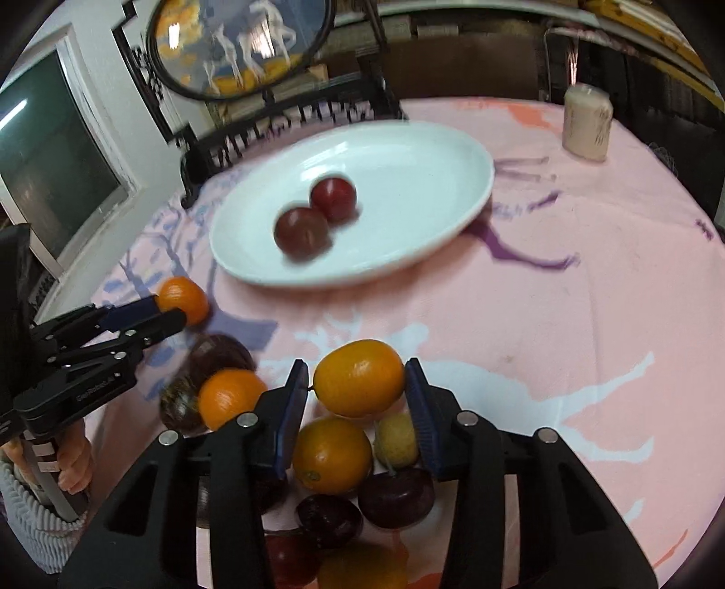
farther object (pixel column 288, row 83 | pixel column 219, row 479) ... pixel column 288, row 83
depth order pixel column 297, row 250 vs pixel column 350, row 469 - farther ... pixel column 297, row 250
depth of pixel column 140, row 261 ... 337 millimeters
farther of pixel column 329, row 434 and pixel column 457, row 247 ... pixel column 457, row 247
